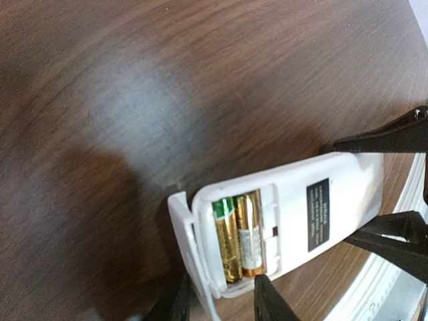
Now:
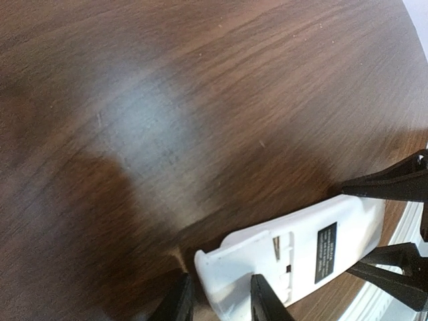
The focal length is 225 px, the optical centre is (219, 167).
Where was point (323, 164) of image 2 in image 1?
[311, 121]
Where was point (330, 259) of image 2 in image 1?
[324, 222]
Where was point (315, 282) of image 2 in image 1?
[309, 250]
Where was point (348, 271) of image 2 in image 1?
[348, 241]
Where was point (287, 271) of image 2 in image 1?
[274, 235]
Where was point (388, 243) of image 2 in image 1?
[391, 213]
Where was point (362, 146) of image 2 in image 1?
[355, 107]
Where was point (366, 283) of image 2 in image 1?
[371, 255]
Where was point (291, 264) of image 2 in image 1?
[277, 225]
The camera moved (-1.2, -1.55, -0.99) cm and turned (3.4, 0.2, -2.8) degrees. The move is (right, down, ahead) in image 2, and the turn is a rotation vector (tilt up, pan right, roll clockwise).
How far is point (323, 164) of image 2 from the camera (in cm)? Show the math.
Match in image 1: (311, 121)
Lens distortion: too large to triangulate
Depth by eye ≈ 13.9 cm
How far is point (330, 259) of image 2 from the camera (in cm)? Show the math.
Match in image 1: (324, 222)
Lens distortion: too large to triangulate
Depth by eye ≈ 11.5 cm
